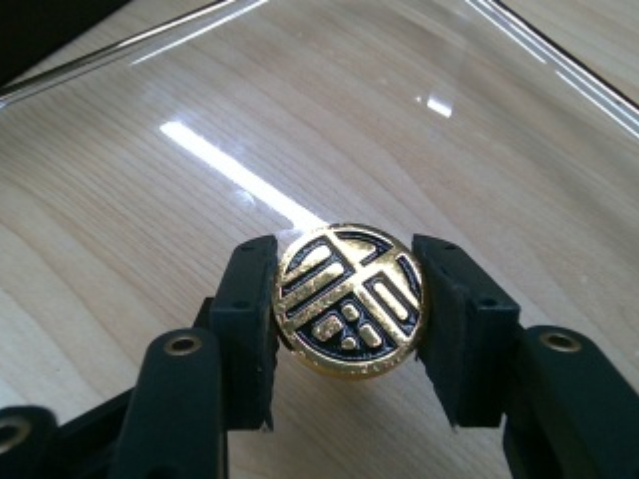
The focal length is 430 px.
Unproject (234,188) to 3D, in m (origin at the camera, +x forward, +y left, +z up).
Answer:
(0.152, 0.030, 0.018)

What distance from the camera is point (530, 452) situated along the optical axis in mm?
66

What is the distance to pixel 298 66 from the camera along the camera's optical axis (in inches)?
7.02

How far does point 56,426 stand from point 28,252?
10.0 centimetres

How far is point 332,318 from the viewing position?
86 mm

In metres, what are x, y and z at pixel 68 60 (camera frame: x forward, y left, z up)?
(0.168, 0.100, 0.071)

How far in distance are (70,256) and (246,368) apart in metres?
0.094

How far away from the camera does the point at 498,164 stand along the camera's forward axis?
0.551 ft

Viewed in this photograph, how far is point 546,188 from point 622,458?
0.447 feet

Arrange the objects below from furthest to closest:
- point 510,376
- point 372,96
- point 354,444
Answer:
point 372,96 → point 354,444 → point 510,376

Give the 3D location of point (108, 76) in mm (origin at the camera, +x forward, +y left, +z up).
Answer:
(167, 83, 64)

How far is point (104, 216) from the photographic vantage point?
0.468 ft

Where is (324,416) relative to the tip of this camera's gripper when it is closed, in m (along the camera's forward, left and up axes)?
(0.012, 0.004, -0.042)

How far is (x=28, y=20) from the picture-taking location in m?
0.153

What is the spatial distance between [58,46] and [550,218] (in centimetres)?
20.1

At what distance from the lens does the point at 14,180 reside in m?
0.144

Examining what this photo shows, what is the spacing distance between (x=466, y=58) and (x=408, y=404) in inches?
5.75

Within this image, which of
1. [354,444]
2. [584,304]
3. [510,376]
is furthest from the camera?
[584,304]

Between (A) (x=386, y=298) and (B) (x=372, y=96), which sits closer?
(A) (x=386, y=298)

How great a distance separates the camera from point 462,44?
0.633 feet

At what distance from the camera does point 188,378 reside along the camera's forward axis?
5.9 centimetres

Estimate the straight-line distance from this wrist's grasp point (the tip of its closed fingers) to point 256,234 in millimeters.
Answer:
44

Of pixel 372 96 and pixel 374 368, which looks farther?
pixel 372 96

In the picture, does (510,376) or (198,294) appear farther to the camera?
(198,294)

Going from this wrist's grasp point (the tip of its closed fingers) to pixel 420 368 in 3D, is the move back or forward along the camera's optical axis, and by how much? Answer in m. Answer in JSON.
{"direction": "forward", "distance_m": 0.021}

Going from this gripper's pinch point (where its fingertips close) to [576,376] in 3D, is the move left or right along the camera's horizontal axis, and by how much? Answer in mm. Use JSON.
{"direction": "right", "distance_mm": 30}
